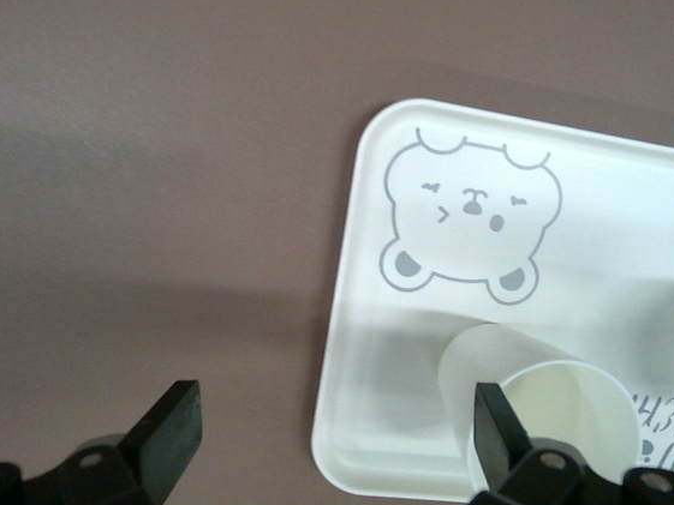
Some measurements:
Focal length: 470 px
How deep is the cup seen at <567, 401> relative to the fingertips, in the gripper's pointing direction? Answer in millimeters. 81 mm in the pointing direction.
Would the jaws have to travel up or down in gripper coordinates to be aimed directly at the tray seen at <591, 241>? It's up.
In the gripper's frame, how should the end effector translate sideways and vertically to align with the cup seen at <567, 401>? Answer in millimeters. It's 118 mm right and 36 mm down in the gripper's frame.
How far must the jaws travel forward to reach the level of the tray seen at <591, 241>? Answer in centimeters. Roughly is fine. Estimated 11 cm.
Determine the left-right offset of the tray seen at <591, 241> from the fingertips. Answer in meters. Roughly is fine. Should be 0.14 m right.
